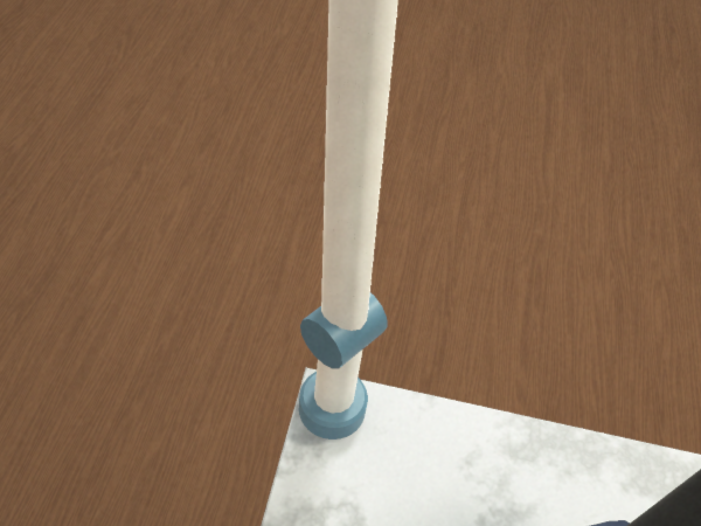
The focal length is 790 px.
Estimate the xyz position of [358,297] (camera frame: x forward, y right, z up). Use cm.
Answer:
(69.8, 0.7, -3.1)

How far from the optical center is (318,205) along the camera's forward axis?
2255 mm

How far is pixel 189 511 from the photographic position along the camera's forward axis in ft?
5.456

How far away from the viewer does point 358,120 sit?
0.549 meters

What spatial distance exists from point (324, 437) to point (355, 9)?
514mm

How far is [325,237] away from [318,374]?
8.24 inches

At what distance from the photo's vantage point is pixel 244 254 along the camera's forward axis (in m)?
2.117

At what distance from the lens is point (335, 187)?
602 millimetres

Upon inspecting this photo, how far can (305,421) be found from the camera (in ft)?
2.828

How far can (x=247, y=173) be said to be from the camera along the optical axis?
2.309 meters

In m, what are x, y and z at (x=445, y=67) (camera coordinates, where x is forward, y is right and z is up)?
(2.722, 0.330, 0.679)

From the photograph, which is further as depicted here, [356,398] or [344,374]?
[356,398]

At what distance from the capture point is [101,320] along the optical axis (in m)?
1.944

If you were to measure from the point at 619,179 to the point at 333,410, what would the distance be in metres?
1.858

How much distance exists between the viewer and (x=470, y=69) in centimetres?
272.6

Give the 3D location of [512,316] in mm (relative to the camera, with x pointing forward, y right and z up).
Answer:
(2063, 427, -140)

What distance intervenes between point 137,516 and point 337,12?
141.0 cm

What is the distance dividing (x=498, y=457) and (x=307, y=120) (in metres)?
1.766

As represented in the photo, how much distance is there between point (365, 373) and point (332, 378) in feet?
3.704
